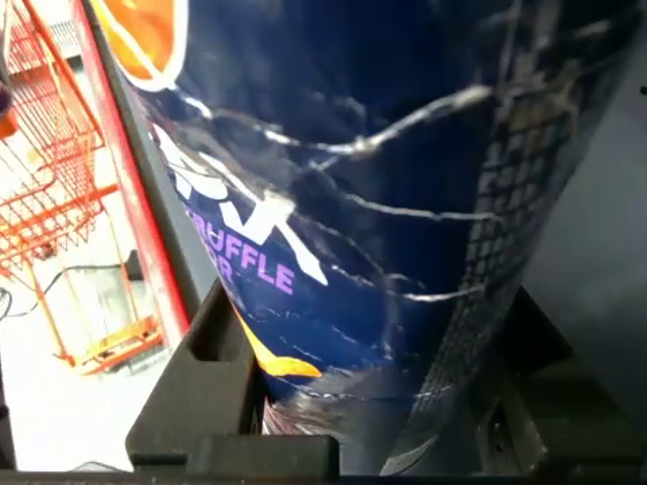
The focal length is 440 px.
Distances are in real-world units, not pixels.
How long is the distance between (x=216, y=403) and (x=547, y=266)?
218 millimetres

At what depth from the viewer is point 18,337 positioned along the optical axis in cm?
129.2

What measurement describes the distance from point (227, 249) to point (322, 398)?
37mm

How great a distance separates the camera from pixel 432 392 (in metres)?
0.081

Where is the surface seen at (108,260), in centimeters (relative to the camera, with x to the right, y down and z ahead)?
(-63.4, 5.3, 133.0)

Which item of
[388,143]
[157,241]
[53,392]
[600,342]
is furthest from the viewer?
[53,392]

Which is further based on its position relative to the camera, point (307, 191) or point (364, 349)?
point (364, 349)

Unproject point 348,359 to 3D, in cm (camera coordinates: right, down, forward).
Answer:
(0.4, 1.9, 7.2)

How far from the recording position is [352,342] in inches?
2.72

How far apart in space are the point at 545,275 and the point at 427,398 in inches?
7.39

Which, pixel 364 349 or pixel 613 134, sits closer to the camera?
pixel 364 349

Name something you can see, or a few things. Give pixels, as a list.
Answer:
- red wire cart (62, 202)

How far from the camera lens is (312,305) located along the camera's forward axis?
0.065 meters

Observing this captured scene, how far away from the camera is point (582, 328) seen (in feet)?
0.722

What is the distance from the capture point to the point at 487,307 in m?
0.067

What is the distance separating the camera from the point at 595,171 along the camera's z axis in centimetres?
28.0

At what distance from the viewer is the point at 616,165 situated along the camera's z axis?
11.13 inches

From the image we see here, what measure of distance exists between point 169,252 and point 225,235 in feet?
0.711
